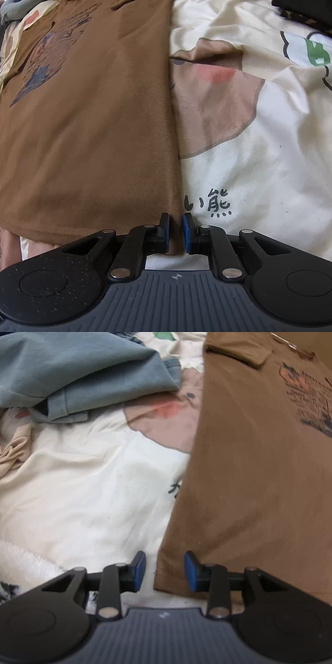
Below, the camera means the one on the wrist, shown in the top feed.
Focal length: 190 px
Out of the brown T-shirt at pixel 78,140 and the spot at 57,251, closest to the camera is the spot at 57,251.
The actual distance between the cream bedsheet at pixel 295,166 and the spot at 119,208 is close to 14 cm.
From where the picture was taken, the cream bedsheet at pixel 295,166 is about 12 cm away.
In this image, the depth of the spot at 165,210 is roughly 15 cm.
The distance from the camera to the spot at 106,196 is 16 cm.
